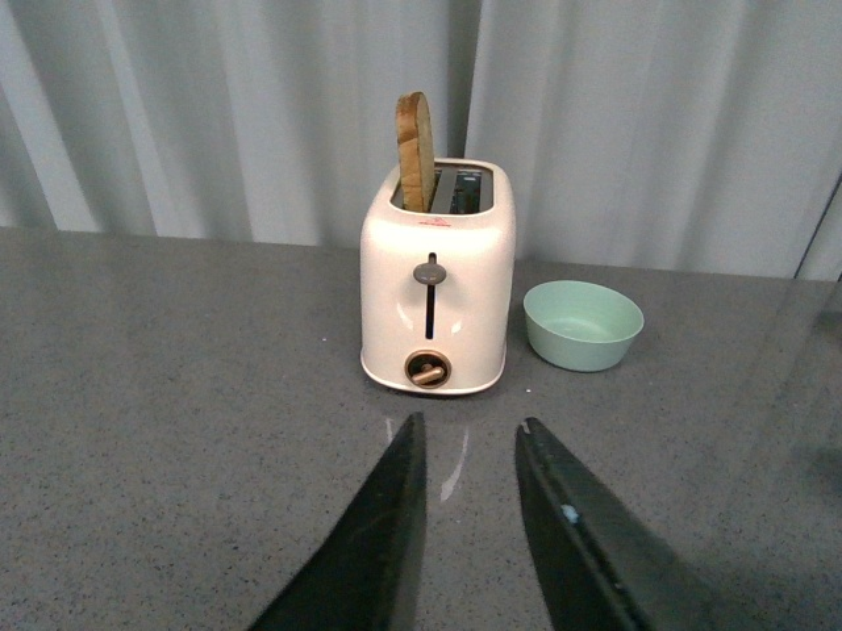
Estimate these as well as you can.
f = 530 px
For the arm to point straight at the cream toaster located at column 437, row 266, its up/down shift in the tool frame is 3.4 inches down.
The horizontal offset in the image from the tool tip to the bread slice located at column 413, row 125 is 0.5 inches to the left.
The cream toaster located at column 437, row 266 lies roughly 11.3 inches from the fingertips.
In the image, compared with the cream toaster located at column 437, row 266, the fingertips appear lower.
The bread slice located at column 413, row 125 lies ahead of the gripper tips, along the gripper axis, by 14.5 inches.
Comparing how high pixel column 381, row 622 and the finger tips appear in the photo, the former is lower.
